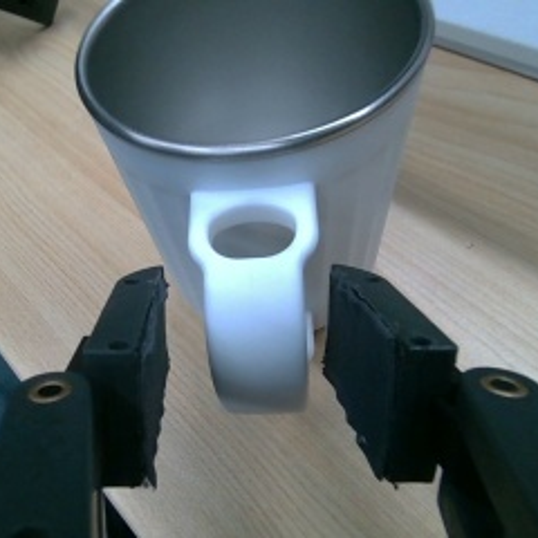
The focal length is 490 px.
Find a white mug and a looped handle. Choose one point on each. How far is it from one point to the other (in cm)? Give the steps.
White mug: pixel (249, 95), depth: about 15.1 cm
Looped handle: pixel (252, 227), depth: about 11.3 cm
Difference in the image plane: about 4.4 cm
Depth difference = 15.1 - 11.3 = 3.8 cm
Straight-line distance = sqrt(difference in the image plane^2 + depth difference^2) = sqrt(4.4^2 + 3.8^2) = 5.8 cm
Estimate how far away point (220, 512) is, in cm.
15.4
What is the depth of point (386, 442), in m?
0.07
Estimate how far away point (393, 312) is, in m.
0.08
